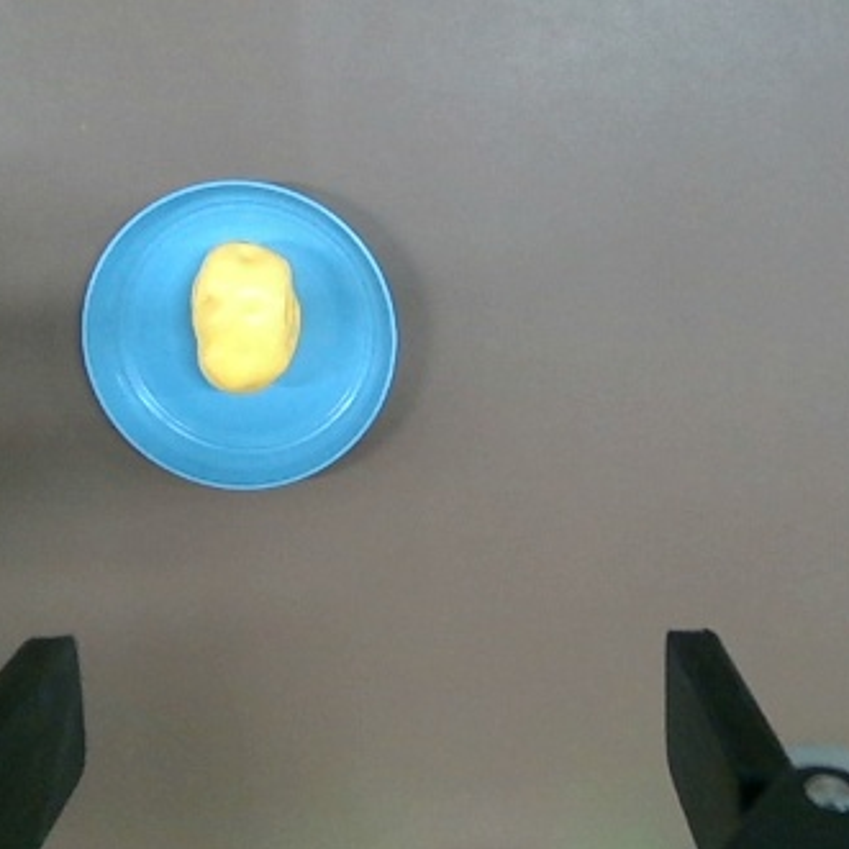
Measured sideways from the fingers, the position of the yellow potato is 9.9 cm to the left.
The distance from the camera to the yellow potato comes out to 58.6 cm.
